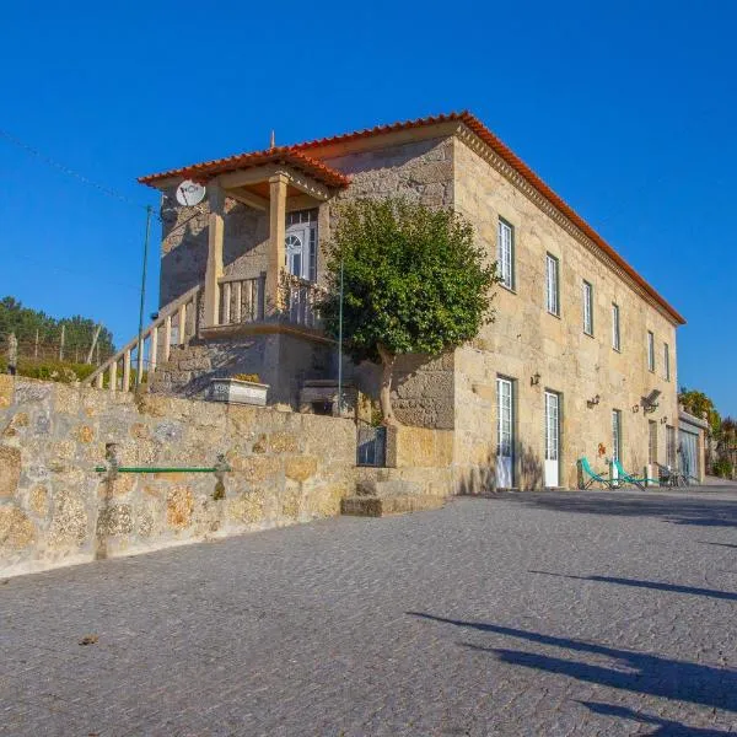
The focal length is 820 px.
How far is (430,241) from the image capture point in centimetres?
1184

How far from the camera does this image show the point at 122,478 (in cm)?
636

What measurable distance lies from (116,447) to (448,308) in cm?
663

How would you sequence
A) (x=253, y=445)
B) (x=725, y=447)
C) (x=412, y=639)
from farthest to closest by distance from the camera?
1. (x=725, y=447)
2. (x=253, y=445)
3. (x=412, y=639)

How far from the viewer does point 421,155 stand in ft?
44.9

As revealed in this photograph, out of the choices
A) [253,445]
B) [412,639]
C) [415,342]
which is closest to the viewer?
[412,639]

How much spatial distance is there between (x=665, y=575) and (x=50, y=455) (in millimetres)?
4466

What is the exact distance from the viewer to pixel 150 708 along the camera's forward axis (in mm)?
3205

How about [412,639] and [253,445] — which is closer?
[412,639]

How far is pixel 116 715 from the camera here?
10.3ft

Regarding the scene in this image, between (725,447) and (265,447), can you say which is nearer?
(265,447)

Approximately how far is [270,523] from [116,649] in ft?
13.4

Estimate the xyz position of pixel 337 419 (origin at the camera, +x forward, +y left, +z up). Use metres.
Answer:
(9.25, 0.35, -0.58)

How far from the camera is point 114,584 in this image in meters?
5.42

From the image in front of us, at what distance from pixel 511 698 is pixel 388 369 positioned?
926 centimetres

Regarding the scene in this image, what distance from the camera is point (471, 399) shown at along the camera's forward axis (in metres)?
13.5

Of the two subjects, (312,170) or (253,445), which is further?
(312,170)

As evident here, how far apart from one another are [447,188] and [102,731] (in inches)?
450

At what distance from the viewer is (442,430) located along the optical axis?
12844mm

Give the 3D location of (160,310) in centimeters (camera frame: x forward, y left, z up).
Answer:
(1541, 392, 110)

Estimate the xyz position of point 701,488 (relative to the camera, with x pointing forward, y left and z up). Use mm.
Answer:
(20438, -8326, -2990)

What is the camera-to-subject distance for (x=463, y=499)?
11961 millimetres

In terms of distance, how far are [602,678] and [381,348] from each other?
8.79 metres
